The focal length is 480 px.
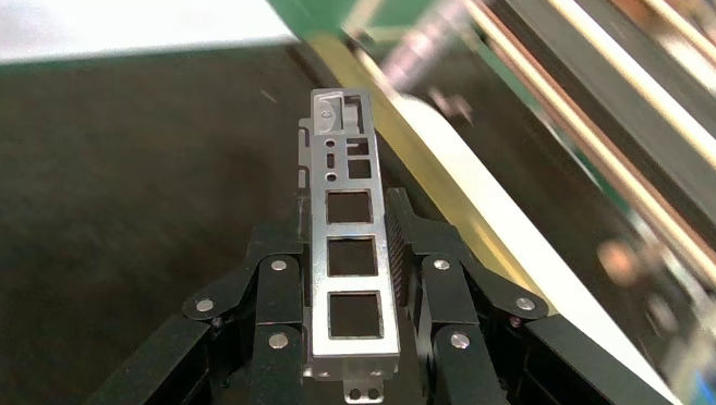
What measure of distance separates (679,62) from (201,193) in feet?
4.815

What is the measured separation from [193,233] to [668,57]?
144.6cm

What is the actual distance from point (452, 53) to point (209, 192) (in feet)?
4.316

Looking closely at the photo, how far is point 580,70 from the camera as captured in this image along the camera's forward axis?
0.861 meters

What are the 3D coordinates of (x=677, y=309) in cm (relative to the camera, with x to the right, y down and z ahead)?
(94.4, 31.9, 147.1)

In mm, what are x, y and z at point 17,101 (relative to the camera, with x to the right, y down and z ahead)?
(-201, -60, 264)

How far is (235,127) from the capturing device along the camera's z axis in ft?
1.127

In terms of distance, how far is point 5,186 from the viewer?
236mm

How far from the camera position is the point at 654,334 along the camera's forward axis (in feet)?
4.362

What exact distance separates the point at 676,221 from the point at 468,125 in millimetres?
612

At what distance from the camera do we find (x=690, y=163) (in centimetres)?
80.7

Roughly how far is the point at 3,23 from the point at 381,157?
384 millimetres

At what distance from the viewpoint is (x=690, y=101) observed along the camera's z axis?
117.3cm

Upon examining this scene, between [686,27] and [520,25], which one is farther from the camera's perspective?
[686,27]

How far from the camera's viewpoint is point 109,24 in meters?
0.502

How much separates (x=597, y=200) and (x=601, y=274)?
298 mm

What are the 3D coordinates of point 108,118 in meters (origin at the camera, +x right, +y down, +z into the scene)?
(-0.159, -0.054, 0.290)

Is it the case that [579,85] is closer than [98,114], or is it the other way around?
[98,114]

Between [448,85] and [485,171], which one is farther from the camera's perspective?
[448,85]

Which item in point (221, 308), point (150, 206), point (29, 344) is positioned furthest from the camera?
point (150, 206)

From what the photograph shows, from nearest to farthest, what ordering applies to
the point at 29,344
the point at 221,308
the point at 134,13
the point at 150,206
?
1. the point at 221,308
2. the point at 29,344
3. the point at 150,206
4. the point at 134,13

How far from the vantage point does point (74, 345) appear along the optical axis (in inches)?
8.51

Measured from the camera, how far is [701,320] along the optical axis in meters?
1.487
